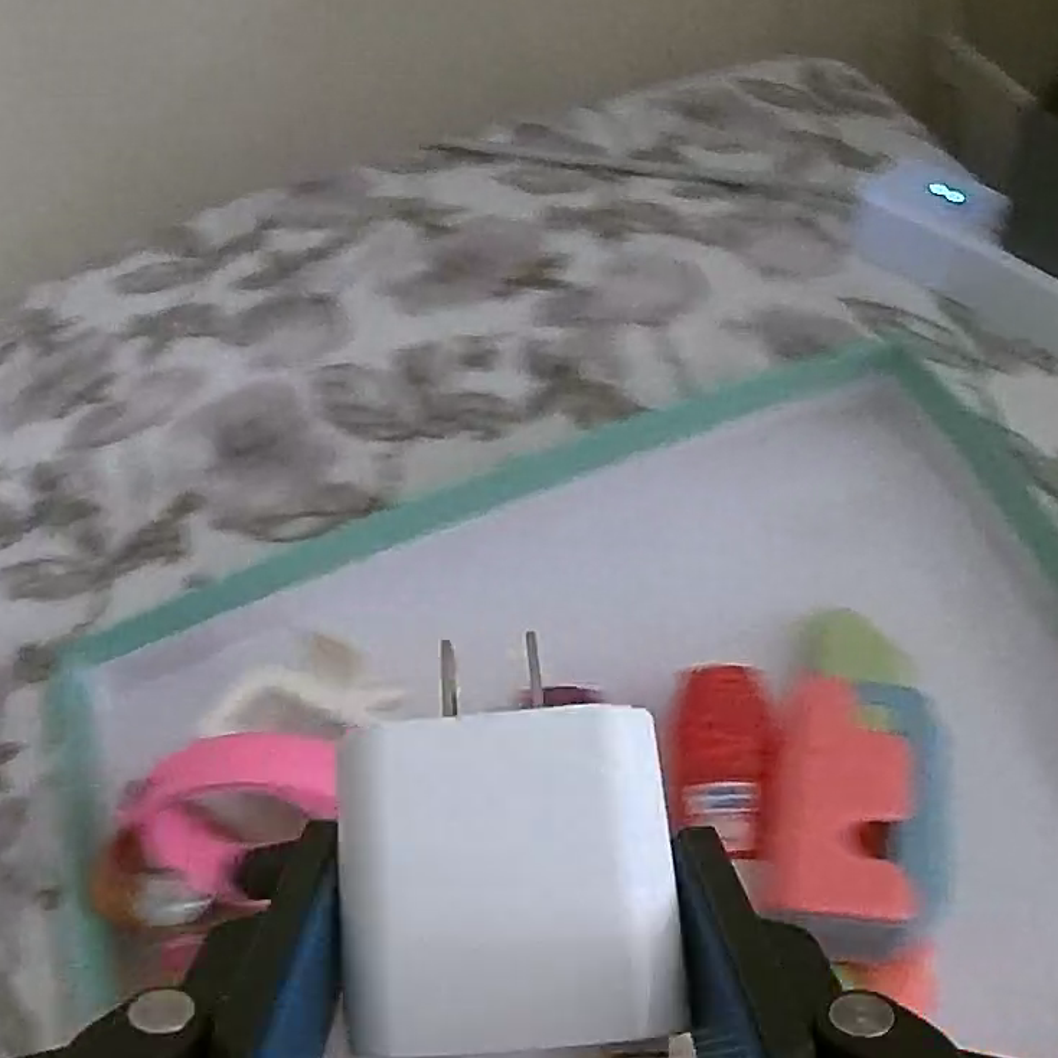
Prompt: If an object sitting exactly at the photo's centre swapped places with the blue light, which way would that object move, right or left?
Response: right

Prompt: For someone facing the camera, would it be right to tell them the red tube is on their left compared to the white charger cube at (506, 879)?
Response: yes

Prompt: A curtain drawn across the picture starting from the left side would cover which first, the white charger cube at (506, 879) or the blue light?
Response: the white charger cube

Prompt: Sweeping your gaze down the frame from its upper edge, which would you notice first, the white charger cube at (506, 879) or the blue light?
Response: the blue light

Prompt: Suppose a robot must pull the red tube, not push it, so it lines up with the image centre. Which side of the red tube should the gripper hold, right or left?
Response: left

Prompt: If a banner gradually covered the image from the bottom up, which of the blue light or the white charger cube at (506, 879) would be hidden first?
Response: the white charger cube

